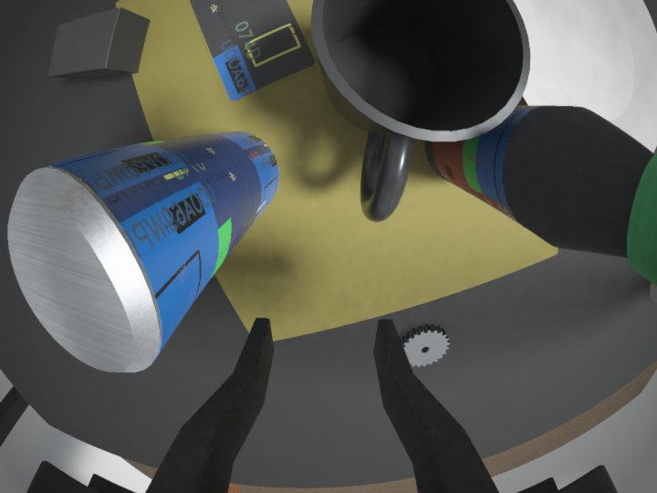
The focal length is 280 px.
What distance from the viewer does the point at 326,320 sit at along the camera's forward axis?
0.205m

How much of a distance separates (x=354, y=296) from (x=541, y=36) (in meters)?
0.231

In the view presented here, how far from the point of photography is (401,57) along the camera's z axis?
12.8 cm

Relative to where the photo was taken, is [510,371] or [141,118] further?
[510,371]

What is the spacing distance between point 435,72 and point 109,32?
19.2cm

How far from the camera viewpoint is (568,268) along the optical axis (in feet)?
0.603

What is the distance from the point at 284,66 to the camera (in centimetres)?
13.4

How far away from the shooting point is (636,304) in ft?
0.672

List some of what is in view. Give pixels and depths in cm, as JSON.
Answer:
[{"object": "box", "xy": [101, 47], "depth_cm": 9.4}, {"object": "card", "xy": [252, 42], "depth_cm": 12.8}, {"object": "bottle", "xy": [563, 180], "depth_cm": 5.1}, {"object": "gear", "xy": [425, 344], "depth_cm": 20.5}, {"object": "can", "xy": [133, 238], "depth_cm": 4.0}, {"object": "mug", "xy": [418, 78], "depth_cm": 13.2}]

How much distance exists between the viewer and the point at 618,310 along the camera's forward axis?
0.679ft

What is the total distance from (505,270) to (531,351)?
124mm

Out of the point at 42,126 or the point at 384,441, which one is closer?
the point at 42,126

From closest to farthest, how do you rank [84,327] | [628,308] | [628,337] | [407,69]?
[84,327], [407,69], [628,308], [628,337]

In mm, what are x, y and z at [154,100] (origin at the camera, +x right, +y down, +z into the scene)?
(-113, -95, 141)

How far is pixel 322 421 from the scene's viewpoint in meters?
0.267

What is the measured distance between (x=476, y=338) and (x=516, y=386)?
129 mm

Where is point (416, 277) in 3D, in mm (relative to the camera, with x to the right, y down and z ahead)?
(62, 21, 188)

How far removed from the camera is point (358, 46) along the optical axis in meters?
0.126
